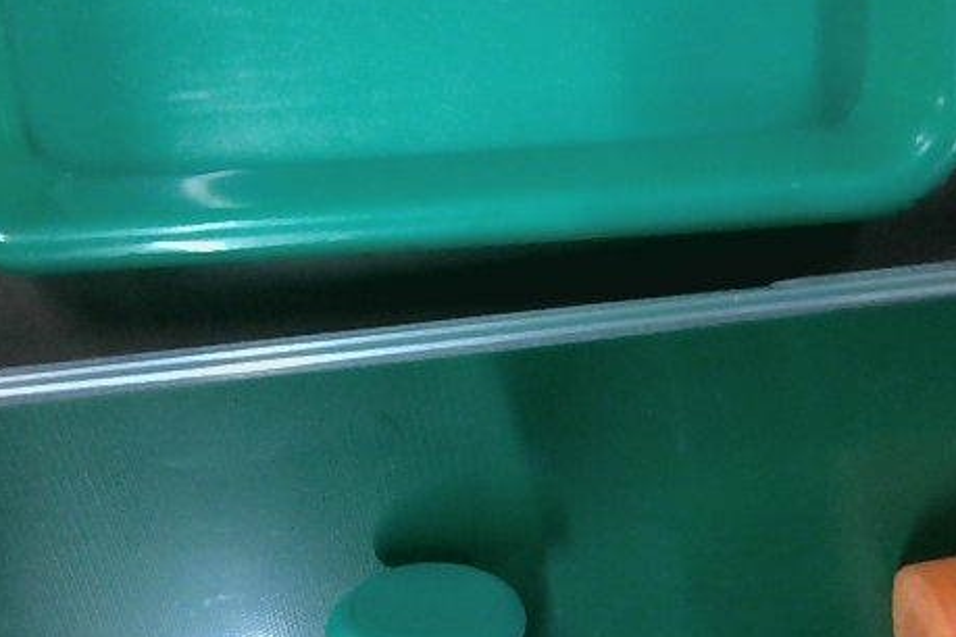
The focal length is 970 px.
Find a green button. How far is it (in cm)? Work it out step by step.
Position in the image: (421, 623)
Opposite edges: (330, 624), (523, 624)
Apparent size = 523 - 330 = 193 px
Physical size ≈ 3.7 cm
Depth = focal length · physical size / apparent size = 970 · 3.7 / 193 = 18.6 cm
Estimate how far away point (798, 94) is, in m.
0.238
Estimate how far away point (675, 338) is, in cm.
18.9
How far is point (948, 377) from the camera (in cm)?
19.2
